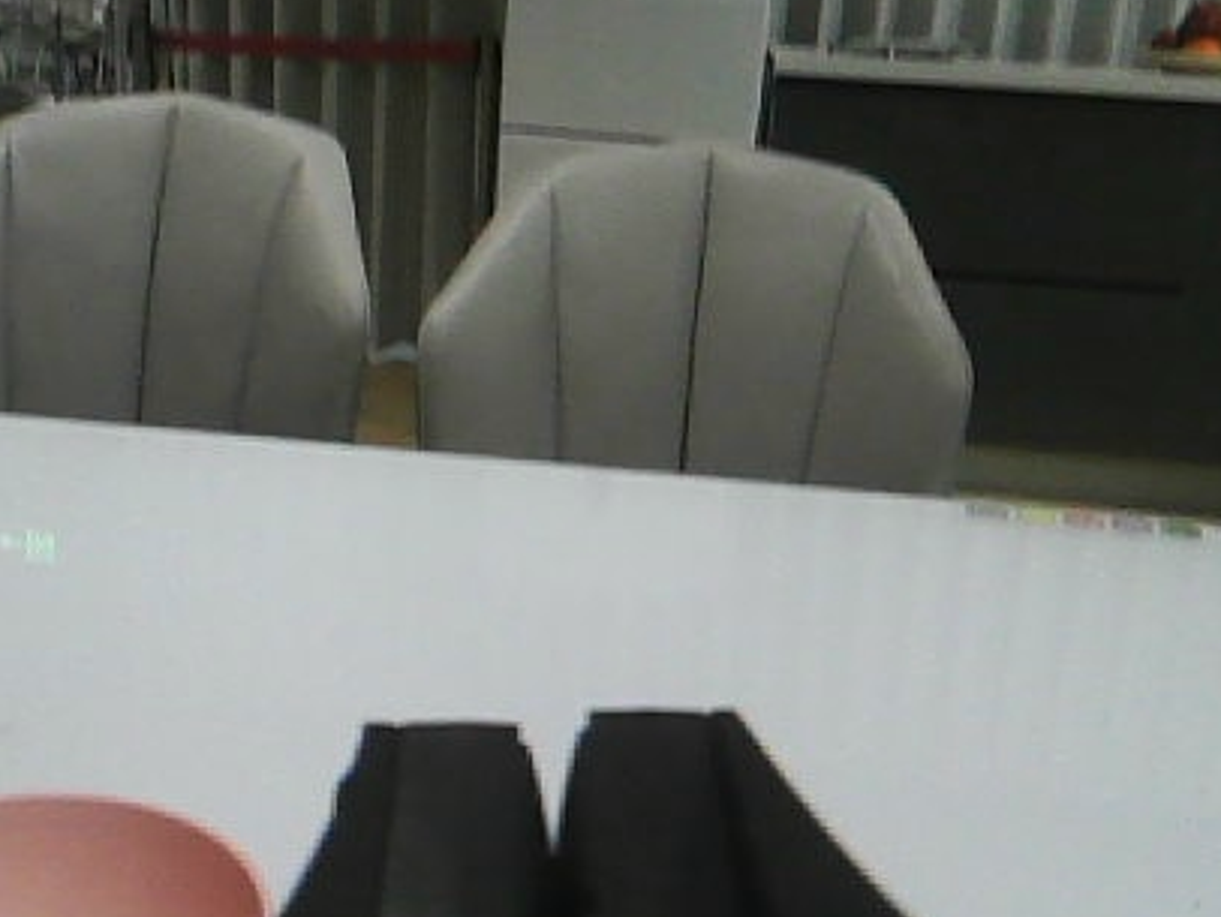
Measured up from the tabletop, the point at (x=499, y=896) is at 9.1 inches.
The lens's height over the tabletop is 11.1 inches.
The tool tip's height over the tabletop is 8.7 inches.
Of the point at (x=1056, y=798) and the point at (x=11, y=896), the point at (x=11, y=896) is higher.
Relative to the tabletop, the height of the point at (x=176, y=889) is 1.6 inches.
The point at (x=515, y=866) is 9.1 inches above the tabletop.
